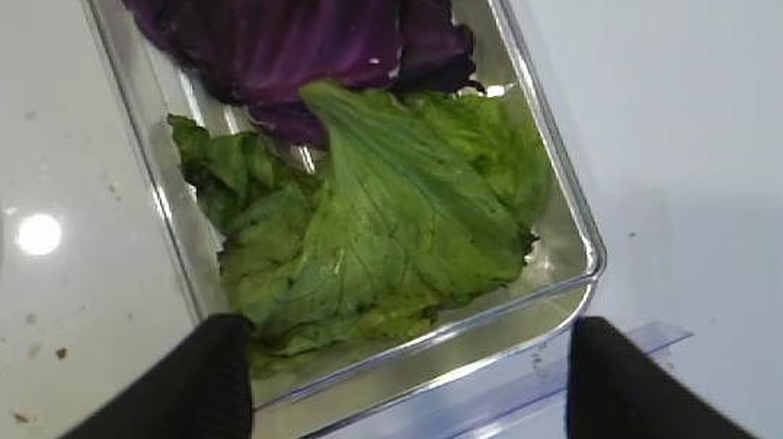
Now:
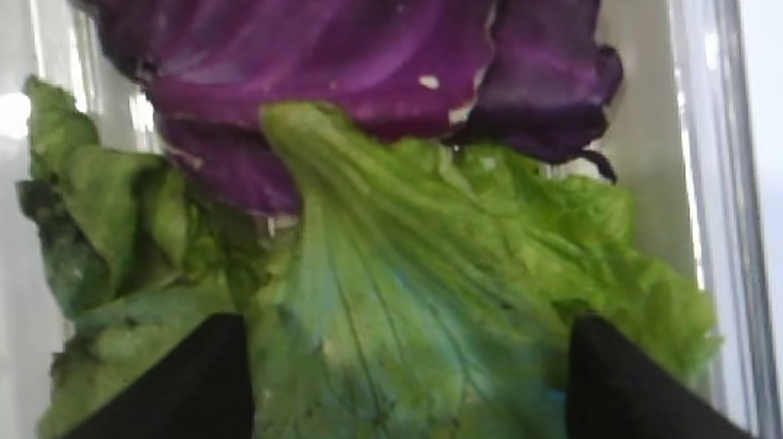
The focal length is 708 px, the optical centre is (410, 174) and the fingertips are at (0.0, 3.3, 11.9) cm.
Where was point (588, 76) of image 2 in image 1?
[452, 40]
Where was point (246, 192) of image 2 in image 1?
[298, 136]
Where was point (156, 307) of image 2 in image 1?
[265, 210]
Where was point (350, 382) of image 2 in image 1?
[372, 219]
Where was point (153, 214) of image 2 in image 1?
[253, 164]
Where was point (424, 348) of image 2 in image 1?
[405, 194]
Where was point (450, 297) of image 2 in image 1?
[410, 163]
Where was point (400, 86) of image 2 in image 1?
[361, 65]
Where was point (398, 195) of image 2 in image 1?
[371, 114]
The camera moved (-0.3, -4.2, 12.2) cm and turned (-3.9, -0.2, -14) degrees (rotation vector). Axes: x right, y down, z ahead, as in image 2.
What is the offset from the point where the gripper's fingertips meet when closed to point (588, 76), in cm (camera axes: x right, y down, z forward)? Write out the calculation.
In image 1: (452, 40)
Lens distortion: small
Corrected for the turn = (452, 40) rotated by (3.9, 0.2, 14) degrees = (493, 5)
Shift in x = 493 - 588 = -95 px
Pixels from centre = 493 - 410 = 83 px
Depth = (focal length × move right - pixels from centre × move ahead) / shift = (708 × (-0.3) - 83 × 12.2) / (-95) = (-212.4 - 1012.6) / (-95) = -1225 / (-95) = 12.9 cm
Right of the camera = (x - centre x) × depth / focal length = (588 - 410) × 12.9 / 708 = 3.2 cm
Down from the camera = (y - centre y) × depth / focal length = (76 - 174) × 12.9 / 708 = -1.8 cm
From the fingertips = (right, down, depth) - fingertips = (3.2, -1.8, 12.9) - (0.0, 3.3, 11.9) = (3.2, -5.1, 1.0) cm
Would closing now pinch that exact spot? no
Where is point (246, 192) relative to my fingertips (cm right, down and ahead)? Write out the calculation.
In image 1: (298, 136)
Lens distortion: small
Corrected for the turn = (298, 136) rotated by (3.9, 0.2, 14) degrees = (318, 62)
Shift in y = 62 - 192 = -130 px
Pixels from centre = 62 - 174 = -112 px
Depth = (focal length × move down - pixels from centre × move ahead) / shift = (708 × (-4.2) - (-112) × 12.2) / (-130) = (-2973.6 - (-1366.4)) / (-130) = -1607.2 / (-130) = 12.4 cm
Right of the camera = (x - centre x) × depth / focal length = (246 - 410) × 12.4 / 708 = -2.9 cm
Down from the camera = (y - centre y) × depth / focal length = (192 - 174) × 12.4 / 708 = 0.3 cm
From the fingertips = (right, down, depth) - fingertips = (-2.9, 0.3, 12.4) - (0.0, 3.3, 11.9) = (-2.9, -3.0, 0.5) cm
Would closing now pinch that exact spot? no
